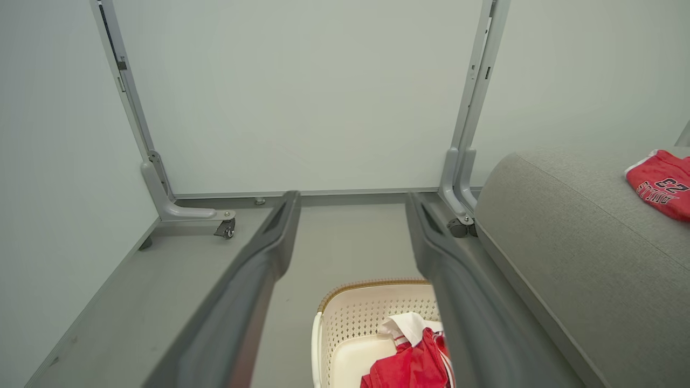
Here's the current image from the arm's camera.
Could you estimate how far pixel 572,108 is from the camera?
87.9 cm
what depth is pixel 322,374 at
38.4 cm
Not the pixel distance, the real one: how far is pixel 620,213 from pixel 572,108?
65.0 cm
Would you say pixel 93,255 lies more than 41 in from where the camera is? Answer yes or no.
no
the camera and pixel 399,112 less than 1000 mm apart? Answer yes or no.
yes
